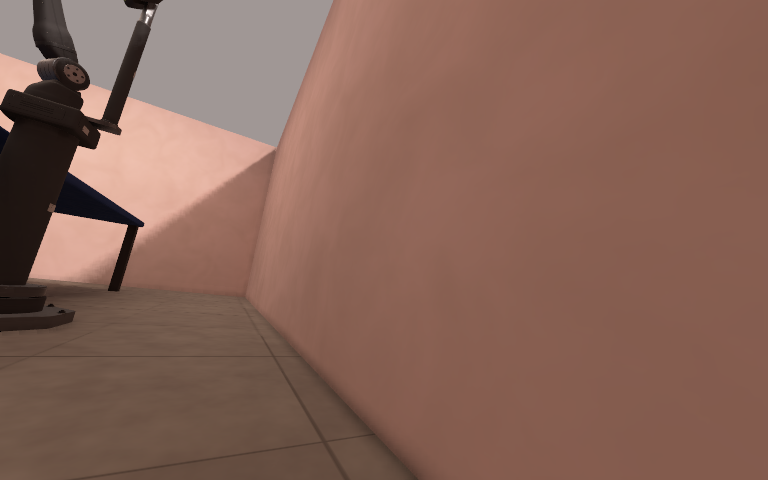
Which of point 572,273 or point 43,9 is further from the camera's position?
point 43,9

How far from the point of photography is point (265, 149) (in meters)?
4.636

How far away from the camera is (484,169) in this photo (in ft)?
1.346

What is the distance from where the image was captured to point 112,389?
0.576 meters

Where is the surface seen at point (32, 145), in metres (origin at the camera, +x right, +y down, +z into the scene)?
(-1.337, -0.359, 1.042)

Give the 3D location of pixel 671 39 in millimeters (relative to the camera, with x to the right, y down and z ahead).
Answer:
(257, -179, 245)

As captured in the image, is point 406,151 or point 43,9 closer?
point 406,151

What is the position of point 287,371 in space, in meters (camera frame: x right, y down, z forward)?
(-0.293, 0.400, 0.833)

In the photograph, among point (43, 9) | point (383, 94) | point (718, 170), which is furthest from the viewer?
point (43, 9)

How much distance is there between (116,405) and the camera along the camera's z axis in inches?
20.17

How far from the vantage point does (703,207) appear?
0.207 metres

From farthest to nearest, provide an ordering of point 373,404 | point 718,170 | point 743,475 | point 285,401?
point 285,401, point 373,404, point 718,170, point 743,475

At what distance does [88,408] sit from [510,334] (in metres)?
0.723

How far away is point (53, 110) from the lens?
1062 mm

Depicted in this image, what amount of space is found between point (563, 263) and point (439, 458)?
310 millimetres

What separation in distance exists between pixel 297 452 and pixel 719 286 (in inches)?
21.14

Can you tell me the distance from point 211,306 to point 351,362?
224.9 cm

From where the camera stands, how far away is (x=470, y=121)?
460 mm

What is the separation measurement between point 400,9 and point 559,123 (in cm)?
80.1

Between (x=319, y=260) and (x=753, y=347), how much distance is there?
1027 millimetres

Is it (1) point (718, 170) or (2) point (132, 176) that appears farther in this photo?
(2) point (132, 176)

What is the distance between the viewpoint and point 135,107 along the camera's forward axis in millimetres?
3836

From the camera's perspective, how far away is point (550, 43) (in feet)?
1.161
